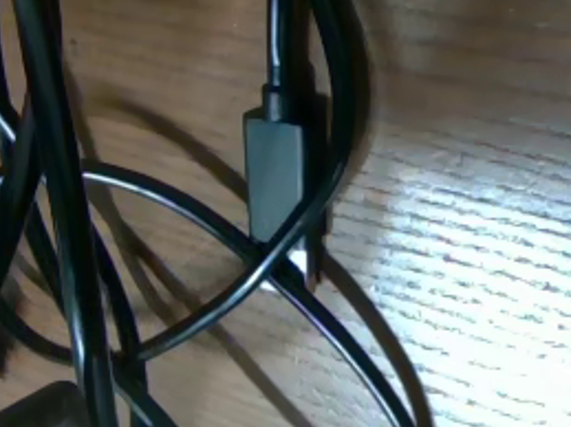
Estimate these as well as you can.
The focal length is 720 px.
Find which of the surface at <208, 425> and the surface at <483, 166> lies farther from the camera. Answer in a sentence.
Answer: Between the surface at <208, 425> and the surface at <483, 166>, the object deeper in the scene is the surface at <208, 425>.
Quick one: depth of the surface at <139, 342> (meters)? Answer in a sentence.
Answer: The camera sees the surface at <139, 342> at a depth of 0.188 metres.
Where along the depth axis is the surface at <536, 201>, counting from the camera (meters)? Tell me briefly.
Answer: The depth at the surface at <536, 201> is 0.121 metres.
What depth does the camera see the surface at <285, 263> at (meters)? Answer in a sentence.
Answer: In this image, the depth of the surface at <285, 263> is roughly 0.150 metres.
